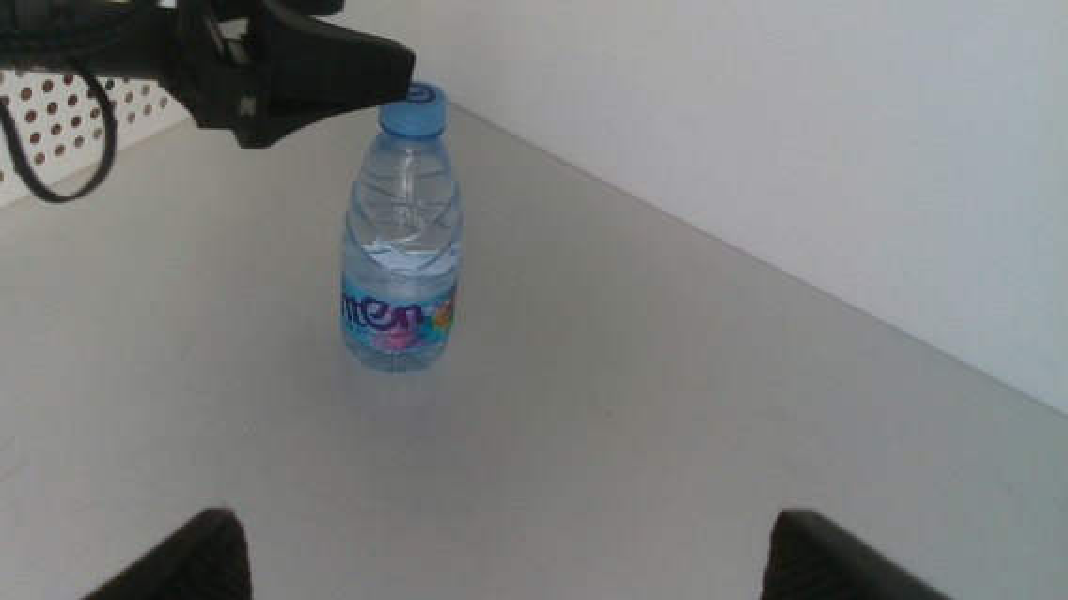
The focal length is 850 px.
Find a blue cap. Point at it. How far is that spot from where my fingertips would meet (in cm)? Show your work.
Where the fingertips would meet: at (513, 563), depth ≈ 11.9 cm
Blue cap: at (414, 115), depth ≈ 40.1 cm
Ahead = object depth − fingertip depth = 40.1 − 11.9 = 28.2 cm
Right of the fingertips ≈ -3.1 cm
Down from the fingertips ≈ -13.6 cm
Total distance = √(ahead² + right² + down²) = √(28.2² + (-3.1)² + (-13.6)²) = 31.5 cm
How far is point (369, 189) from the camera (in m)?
0.434
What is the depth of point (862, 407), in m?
0.522
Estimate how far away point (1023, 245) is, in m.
0.514
